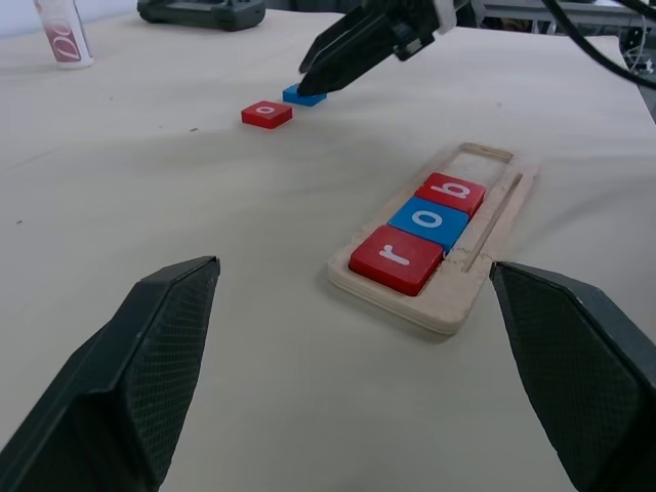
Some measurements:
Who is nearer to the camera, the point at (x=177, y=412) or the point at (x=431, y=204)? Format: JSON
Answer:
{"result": "point at (x=177, y=412)"}
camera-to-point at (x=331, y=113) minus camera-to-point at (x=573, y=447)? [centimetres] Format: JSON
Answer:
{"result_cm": 22.6}
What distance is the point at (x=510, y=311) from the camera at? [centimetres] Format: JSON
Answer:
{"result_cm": 9.5}
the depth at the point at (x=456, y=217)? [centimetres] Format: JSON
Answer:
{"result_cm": 18.1}
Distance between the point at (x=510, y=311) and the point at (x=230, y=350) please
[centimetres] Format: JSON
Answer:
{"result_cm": 8.2}
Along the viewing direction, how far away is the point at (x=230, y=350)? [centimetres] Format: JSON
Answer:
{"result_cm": 12.6}
